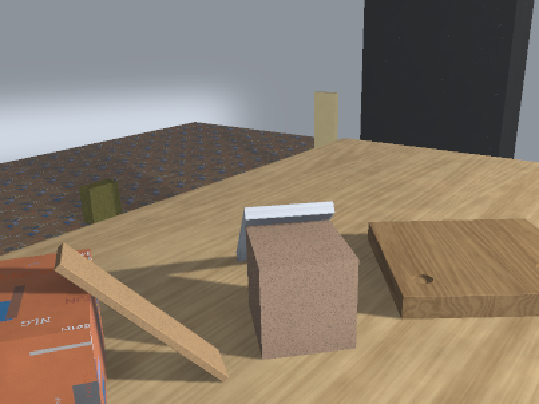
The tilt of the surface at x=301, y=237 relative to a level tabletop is 0°.
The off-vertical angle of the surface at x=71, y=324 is 88°.
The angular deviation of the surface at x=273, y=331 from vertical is 0°.
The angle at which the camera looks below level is 18°.
